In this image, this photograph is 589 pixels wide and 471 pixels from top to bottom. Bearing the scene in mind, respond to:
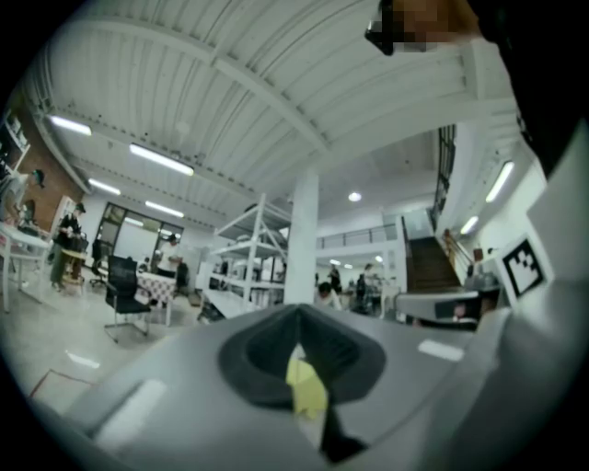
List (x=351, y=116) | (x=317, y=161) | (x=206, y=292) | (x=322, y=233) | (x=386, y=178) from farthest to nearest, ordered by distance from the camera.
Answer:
(x=322, y=233) → (x=386, y=178) → (x=206, y=292) → (x=317, y=161) → (x=351, y=116)

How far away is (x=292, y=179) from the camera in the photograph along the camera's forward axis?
7.104 ft

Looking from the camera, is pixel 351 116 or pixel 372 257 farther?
pixel 372 257

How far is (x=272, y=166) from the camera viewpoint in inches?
86.38

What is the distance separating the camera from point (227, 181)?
8.343ft

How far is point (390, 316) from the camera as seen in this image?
2478 millimetres

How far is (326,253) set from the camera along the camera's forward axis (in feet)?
26.262

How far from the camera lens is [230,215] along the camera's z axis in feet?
14.210

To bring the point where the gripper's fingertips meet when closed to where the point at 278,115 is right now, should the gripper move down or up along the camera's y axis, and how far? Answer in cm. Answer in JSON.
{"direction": "up", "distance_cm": 151.1}

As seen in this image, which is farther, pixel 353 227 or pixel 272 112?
pixel 353 227

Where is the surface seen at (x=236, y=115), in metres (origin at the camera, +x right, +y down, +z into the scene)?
(-0.744, -1.517, 1.332)

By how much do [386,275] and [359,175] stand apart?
4.457m

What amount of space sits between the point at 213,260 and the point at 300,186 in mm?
4682

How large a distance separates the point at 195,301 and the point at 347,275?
686.8 centimetres

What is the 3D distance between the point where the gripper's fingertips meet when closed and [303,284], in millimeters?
1370

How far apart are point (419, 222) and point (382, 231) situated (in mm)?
2140

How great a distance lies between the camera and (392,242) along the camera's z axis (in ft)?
18.855

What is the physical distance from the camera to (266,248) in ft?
5.101

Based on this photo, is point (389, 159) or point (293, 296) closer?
point (293, 296)

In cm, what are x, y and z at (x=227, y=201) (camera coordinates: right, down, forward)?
(-181.2, -94.4, 343.7)

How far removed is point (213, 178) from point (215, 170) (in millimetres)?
148

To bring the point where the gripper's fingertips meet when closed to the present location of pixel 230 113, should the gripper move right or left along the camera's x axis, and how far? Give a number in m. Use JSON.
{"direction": "left", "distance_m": 0.817}

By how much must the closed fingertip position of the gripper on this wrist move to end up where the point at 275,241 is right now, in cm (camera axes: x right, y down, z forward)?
(-22.7, 0.5, 140.2)

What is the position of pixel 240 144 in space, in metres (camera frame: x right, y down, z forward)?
(-0.827, -1.381, 1.792)

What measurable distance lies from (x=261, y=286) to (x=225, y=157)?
84.47 inches

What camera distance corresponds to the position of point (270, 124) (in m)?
1.478

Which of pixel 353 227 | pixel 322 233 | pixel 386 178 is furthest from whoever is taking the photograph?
pixel 322 233
